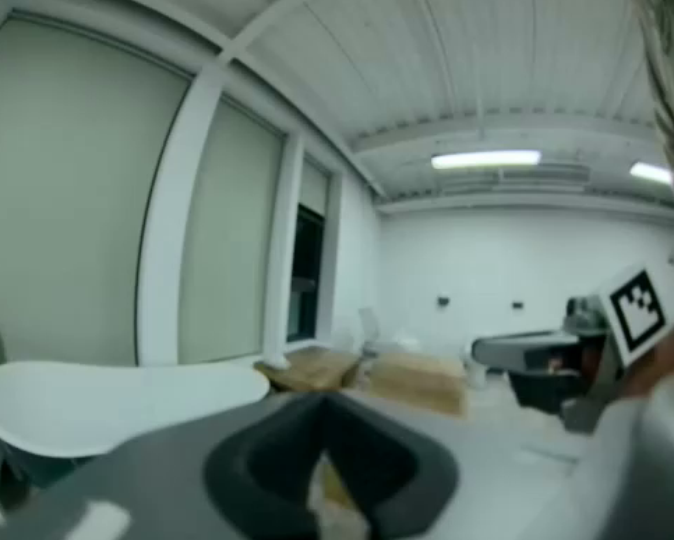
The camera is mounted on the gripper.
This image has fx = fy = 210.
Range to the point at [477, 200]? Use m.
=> Its depth is about 2.631 metres.
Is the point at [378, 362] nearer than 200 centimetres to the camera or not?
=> Yep.
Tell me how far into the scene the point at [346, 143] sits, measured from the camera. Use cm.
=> About 218.0 centimetres.
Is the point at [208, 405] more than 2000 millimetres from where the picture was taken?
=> Nope.
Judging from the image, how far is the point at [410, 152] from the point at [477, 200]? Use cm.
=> Roughly 115.5 centimetres.
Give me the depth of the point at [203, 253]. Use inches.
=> About 49.8 inches.
